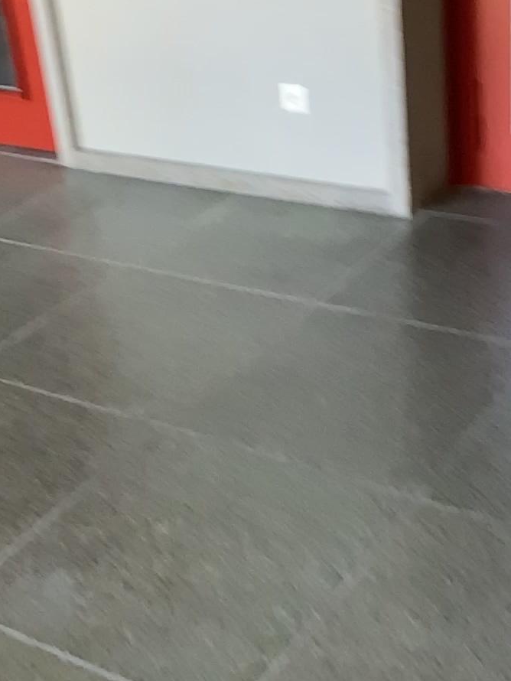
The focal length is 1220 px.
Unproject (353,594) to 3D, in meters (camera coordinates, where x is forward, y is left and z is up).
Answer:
(2.30, -0.18, -0.47)

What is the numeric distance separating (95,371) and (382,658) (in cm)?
129

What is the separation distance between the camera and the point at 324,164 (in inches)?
156

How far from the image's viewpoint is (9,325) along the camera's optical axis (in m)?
3.44

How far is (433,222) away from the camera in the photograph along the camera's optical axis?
12.4ft

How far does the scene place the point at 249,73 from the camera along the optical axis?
13.0ft

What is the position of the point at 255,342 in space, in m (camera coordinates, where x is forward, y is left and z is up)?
(3.21, 0.00, -0.01)

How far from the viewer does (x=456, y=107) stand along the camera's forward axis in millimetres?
3860

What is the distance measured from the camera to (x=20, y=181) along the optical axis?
4.49m

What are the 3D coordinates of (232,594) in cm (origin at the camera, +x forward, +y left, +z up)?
(234, 4, -48)

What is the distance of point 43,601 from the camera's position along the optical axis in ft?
7.79

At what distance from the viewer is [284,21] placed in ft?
12.5

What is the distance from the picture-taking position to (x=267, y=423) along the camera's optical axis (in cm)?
286
